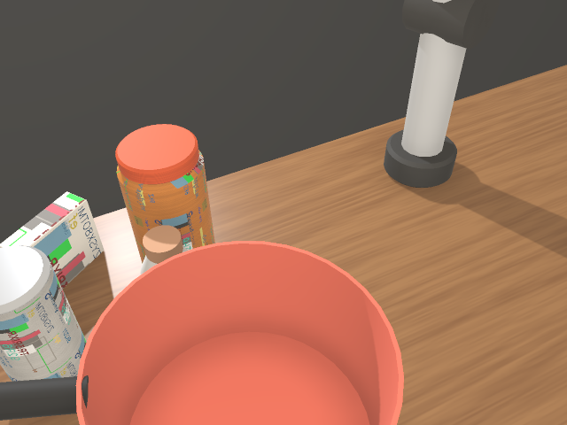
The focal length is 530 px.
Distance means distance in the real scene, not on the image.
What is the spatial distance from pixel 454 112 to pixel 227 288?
457 mm

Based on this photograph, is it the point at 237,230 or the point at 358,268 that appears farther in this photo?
the point at 237,230

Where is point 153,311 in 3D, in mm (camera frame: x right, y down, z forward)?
(-100, 76, 403)

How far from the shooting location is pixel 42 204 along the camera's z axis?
2.884 feet

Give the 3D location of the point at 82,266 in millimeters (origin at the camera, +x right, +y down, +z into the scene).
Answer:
(-205, 55, 530)

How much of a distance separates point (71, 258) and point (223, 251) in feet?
0.644

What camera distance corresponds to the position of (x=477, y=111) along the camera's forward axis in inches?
29.07

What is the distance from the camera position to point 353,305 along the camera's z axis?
0.385 meters

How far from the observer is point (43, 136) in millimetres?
808

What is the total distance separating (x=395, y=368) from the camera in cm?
33.0

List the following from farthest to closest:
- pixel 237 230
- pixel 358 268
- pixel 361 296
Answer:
pixel 237 230
pixel 358 268
pixel 361 296

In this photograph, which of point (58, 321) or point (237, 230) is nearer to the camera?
point (58, 321)

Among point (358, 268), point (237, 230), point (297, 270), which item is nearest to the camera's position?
point (297, 270)

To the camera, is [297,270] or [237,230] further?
[237,230]

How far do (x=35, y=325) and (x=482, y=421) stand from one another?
344mm

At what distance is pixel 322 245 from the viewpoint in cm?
55.6

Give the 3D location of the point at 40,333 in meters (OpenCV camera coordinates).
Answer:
(-0.179, 0.089, 0.379)

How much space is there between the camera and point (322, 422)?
0.413 m

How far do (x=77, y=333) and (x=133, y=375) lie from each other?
0.204 feet

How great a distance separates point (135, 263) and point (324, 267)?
23.7 cm

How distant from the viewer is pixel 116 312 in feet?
1.193

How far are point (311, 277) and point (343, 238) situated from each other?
16.6 centimetres

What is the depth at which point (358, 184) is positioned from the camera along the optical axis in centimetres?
62.8
